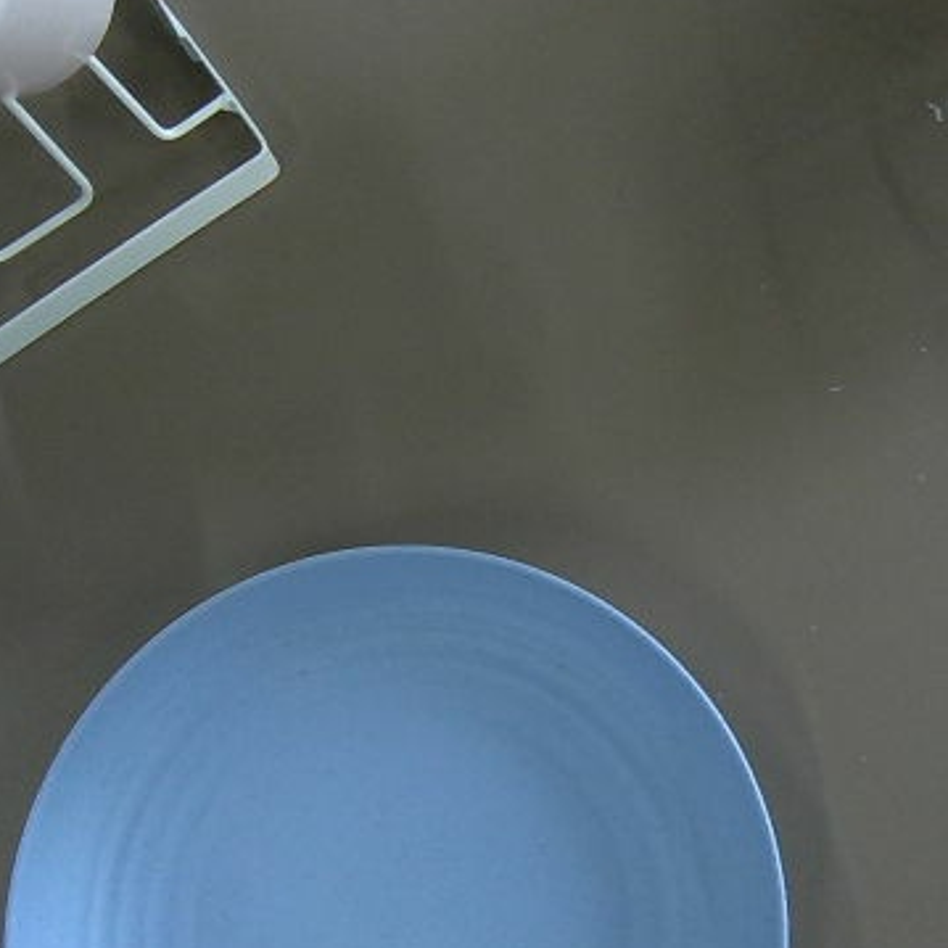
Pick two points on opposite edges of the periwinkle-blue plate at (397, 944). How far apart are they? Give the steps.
Physical size ≈ 22.3 cm
Edge pixels: (9, 903), (782, 903)
Size in pixels = 782 − 9 = 773 px
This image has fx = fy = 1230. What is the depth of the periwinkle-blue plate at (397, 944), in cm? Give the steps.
Depth = focal length × physical size / size in pixels = 1230 × 22.3 / 773 = 35.5 cm
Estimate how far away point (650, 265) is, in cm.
41.6
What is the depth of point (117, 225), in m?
0.424
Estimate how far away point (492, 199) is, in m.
0.423
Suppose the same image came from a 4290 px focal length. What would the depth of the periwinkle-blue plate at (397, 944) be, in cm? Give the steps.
Depth = focal length × physical size / size in pixels = 4290 × 22.3 / 773 = 123.8 cm
